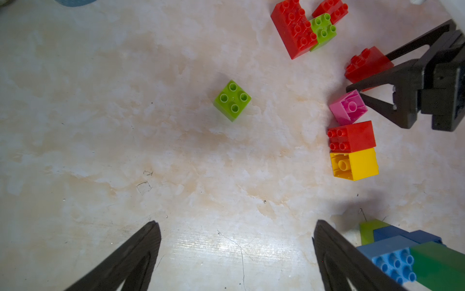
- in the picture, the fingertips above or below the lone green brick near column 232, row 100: below
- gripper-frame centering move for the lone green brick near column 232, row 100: left by 0.002 meters, up by 0.042 meters
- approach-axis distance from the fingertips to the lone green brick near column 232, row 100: 0.122 meters
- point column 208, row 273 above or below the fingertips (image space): below
